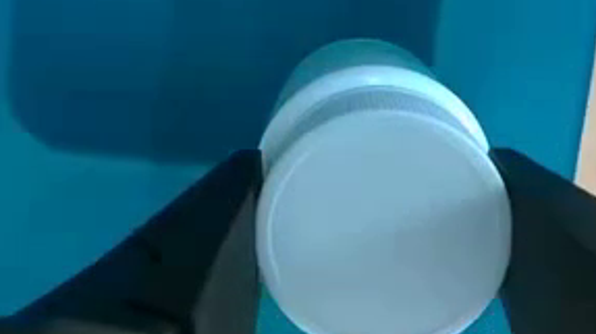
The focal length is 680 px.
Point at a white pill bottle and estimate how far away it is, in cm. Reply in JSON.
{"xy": [387, 227], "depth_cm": 9.3}
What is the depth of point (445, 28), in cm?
17.6
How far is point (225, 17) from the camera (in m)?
0.17
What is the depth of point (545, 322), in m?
0.08
